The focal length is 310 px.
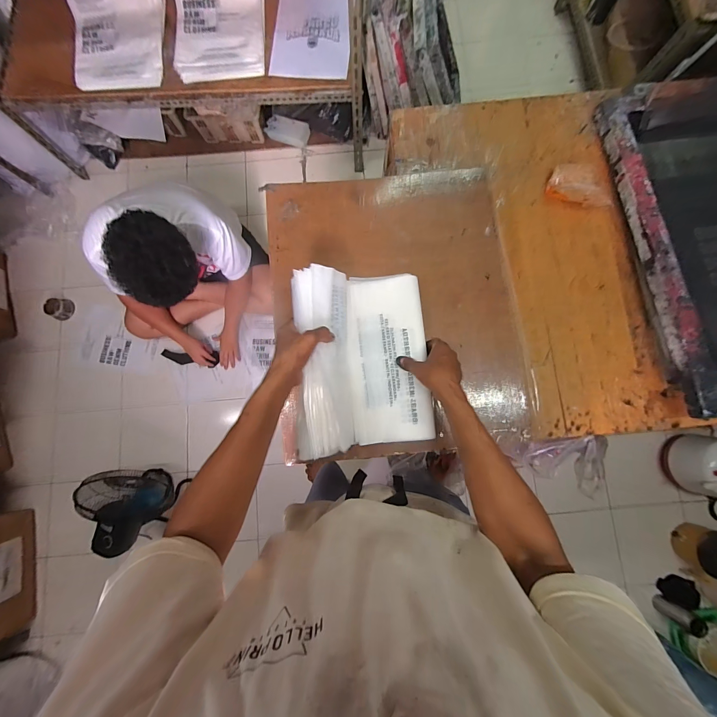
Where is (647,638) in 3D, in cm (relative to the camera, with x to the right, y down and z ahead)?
(24.9, 24.1, 27.1)

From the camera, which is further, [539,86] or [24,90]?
[539,86]

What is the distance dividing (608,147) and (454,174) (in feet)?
1.035

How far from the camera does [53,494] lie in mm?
1245

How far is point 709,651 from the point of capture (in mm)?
1096

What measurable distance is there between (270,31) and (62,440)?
1.764 meters

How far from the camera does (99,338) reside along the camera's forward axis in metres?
1.375

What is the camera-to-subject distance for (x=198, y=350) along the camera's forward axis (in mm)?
1353

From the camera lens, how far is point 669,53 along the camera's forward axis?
3.577 feet

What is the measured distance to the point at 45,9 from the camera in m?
1.156

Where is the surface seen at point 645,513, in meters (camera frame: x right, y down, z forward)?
(1.177, 0.634, 1.288)

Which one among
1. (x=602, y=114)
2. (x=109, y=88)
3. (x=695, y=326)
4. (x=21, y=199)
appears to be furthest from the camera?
(x=21, y=199)

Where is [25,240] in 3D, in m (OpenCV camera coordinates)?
(-1.485, -0.525, 1.402)

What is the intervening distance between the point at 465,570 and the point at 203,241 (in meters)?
1.096

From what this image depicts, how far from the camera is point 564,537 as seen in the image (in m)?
1.284

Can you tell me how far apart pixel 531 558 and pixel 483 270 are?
0.494 m

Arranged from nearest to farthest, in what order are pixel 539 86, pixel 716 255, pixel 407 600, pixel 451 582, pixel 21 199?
pixel 407 600, pixel 451 582, pixel 716 255, pixel 21 199, pixel 539 86

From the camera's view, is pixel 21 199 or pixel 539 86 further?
pixel 539 86

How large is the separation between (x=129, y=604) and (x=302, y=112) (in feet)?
5.857

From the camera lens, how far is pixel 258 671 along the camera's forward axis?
205mm

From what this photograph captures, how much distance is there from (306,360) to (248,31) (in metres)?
1.404

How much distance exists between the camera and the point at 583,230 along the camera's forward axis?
0.646 metres

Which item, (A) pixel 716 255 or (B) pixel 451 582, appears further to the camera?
(A) pixel 716 255
